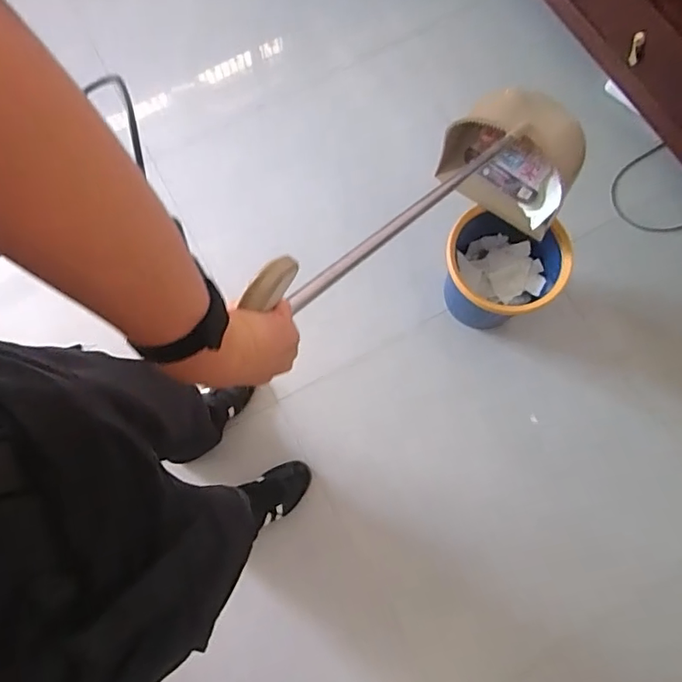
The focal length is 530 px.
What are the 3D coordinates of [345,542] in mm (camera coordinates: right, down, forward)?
(10, 490, 1295)

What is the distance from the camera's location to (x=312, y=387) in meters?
1.40

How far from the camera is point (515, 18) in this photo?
1.59 m

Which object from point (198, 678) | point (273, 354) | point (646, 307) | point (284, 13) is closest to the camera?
point (273, 354)

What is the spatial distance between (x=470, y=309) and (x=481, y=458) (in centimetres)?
38.5

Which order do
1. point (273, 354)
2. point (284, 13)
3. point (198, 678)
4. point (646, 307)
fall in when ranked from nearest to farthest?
point (273, 354) < point (198, 678) < point (646, 307) < point (284, 13)

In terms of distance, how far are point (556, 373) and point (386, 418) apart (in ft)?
1.44

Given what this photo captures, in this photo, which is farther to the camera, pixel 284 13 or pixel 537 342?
pixel 284 13

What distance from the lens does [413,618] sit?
122.9 centimetres

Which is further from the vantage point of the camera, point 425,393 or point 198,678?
point 425,393

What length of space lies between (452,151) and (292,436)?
77.8cm

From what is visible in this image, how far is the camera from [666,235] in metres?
1.38

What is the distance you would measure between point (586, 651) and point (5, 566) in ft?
4.03

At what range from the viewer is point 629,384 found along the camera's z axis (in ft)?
4.10

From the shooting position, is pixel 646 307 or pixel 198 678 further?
pixel 646 307

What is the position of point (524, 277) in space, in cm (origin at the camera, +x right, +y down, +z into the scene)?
(42.5, -14.8, 123.2)

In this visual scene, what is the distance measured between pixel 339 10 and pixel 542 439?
171.9 cm

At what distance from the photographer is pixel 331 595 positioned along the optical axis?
1.25m

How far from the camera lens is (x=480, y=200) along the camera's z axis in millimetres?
1156

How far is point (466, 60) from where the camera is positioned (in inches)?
69.60

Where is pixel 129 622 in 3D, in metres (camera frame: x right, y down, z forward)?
(-0.139, 0.185, 0.348)

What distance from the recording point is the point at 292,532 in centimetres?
129.0

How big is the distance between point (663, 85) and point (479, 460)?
1.06 metres
